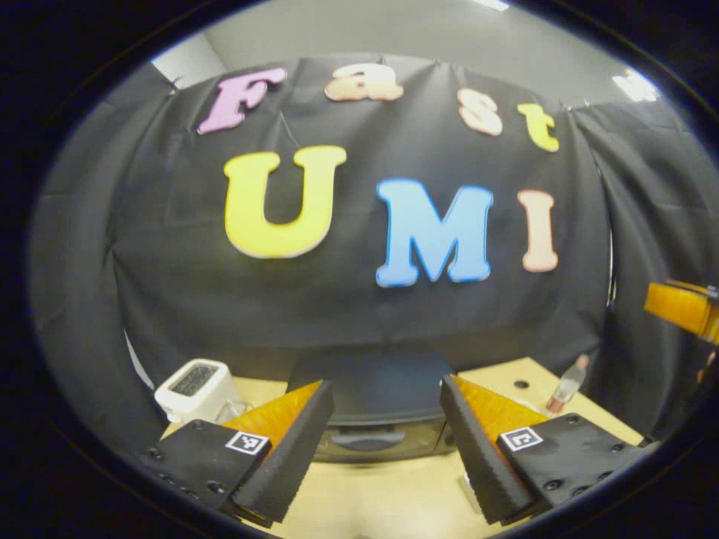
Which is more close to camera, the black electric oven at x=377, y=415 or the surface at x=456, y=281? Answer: The black electric oven at x=377, y=415 is closest.
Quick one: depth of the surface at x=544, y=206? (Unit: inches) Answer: Around 25.6 inches.
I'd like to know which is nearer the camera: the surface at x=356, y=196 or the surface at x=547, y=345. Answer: the surface at x=356, y=196
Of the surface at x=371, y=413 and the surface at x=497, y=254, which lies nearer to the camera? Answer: The surface at x=371, y=413.
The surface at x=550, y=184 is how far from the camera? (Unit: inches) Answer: Roughly 25.3 inches.
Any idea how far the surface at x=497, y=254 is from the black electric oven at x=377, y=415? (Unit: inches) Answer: Somewhere around 24.9 inches.
